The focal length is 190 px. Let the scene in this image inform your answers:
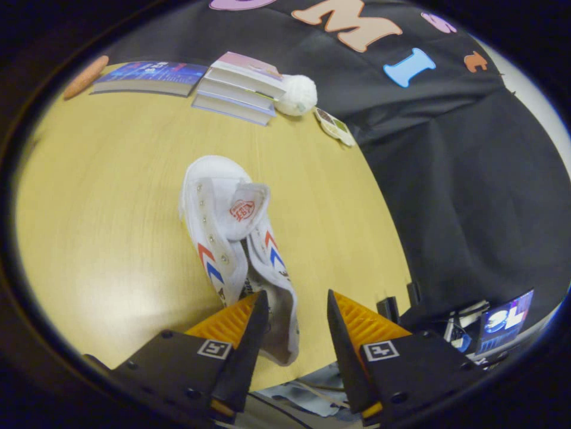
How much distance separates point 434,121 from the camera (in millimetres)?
700

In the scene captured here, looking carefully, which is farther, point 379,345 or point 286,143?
point 286,143

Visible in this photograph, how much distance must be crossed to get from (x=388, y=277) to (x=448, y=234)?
685 millimetres

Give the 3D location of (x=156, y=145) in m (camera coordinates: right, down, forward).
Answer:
(-0.182, -0.110, 0.211)

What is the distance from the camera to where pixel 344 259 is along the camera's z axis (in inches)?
11.97

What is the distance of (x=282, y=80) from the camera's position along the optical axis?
1.122 feet

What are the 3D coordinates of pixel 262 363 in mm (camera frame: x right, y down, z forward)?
(-31, 179, 148)

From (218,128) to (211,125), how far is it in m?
0.015

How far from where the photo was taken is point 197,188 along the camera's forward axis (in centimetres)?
16.0

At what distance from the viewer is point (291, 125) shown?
17.72 inches

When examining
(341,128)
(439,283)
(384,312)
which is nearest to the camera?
(384,312)

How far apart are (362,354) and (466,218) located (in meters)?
1.026

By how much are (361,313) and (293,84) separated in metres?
0.492

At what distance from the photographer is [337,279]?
273 millimetres

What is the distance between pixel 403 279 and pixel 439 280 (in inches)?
24.67

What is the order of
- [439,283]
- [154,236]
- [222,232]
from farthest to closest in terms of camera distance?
1. [439,283]
2. [154,236]
3. [222,232]

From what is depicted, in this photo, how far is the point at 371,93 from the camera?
0.627 meters

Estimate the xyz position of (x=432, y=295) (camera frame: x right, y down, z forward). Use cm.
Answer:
(76.1, 48.6, 72.7)

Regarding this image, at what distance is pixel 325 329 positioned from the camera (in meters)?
0.213

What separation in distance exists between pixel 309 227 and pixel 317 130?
0.391m

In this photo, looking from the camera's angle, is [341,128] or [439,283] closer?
[341,128]

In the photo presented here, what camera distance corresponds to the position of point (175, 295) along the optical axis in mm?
149

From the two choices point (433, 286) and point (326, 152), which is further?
point (433, 286)
